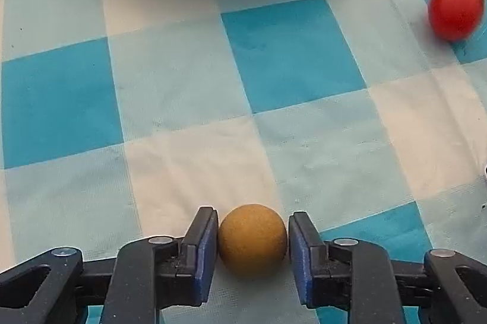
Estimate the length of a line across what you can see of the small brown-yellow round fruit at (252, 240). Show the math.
Actual size ≈ 2.6 cm
Endpoints: (250, 204), (255, 277)
Apparent size = √((255 − 250)² + (277 − 204)²) = 73 px
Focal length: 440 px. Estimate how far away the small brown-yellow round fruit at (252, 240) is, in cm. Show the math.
Depth = focal length × actual size ÷ apparent size = 440 × 2.6 ÷ 73 = 15.7 cm
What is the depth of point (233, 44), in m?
0.209
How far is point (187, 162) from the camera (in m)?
0.182
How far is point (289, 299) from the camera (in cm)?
16.1
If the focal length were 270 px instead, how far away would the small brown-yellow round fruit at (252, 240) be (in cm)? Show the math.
Depth = focal length × actual size ÷ apparent size = 270 × 2.6 ÷ 73 = 9.6 cm
